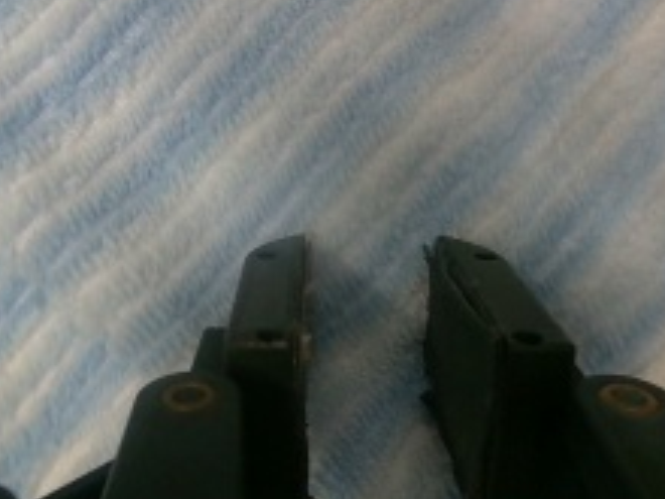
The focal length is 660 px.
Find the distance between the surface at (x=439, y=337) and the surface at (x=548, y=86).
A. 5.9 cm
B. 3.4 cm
A.
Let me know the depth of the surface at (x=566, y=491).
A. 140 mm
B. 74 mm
B.
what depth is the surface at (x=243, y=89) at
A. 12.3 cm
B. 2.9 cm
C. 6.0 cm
A.
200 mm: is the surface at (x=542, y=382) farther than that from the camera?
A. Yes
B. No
B.
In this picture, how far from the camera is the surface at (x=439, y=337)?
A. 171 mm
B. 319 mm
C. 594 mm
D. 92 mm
D.
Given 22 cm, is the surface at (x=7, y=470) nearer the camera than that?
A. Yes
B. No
A.
